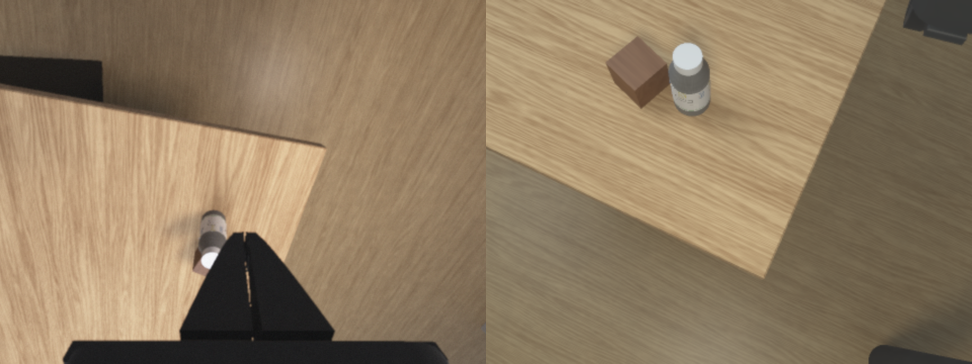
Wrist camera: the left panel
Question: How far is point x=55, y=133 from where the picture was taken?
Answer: 34.7 centimetres.

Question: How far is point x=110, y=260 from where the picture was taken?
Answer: 45.7 centimetres.

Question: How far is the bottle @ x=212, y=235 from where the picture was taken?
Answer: 36.3 centimetres.

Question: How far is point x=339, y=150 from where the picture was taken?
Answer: 123.8 centimetres.

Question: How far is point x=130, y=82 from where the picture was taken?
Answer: 101.3 centimetres.

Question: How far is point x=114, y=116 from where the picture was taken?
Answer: 34.5 centimetres.

